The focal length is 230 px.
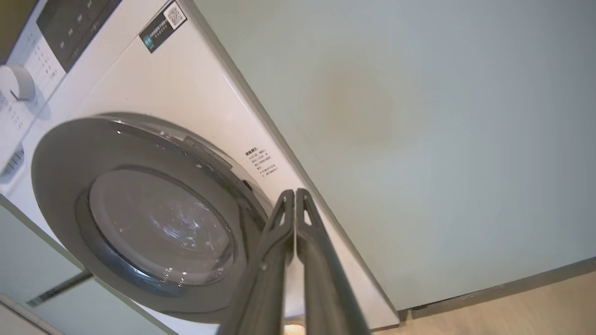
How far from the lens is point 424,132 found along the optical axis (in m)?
0.271

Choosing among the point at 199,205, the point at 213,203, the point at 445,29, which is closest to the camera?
the point at 445,29

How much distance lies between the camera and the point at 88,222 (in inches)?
16.63

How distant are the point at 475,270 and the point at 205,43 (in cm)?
53.4

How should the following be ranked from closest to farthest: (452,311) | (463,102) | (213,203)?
(463,102), (213,203), (452,311)

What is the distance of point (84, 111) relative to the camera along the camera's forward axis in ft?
1.044

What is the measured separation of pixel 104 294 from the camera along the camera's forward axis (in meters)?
0.561

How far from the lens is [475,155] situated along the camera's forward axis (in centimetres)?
27.8

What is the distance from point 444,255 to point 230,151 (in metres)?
0.380

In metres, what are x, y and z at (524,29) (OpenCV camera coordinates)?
(0.230, -0.140, 0.209)

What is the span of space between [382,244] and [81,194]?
52.9cm

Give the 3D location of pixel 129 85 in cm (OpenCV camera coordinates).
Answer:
(-21.8, -10.9, 28.9)

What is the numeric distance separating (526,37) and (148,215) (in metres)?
0.597

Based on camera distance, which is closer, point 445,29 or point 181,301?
point 445,29

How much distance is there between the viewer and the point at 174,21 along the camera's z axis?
0.798ft

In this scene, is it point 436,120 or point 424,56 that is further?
point 436,120

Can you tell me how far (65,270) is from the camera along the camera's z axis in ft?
1.743

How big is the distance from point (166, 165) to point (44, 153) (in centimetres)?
21.3

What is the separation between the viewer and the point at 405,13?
0.216m

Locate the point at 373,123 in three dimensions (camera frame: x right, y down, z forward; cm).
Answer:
(9.4, -5.4, 27.3)

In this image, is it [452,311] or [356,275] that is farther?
[452,311]

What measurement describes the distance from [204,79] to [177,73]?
3.5cm

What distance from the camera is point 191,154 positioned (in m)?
0.285
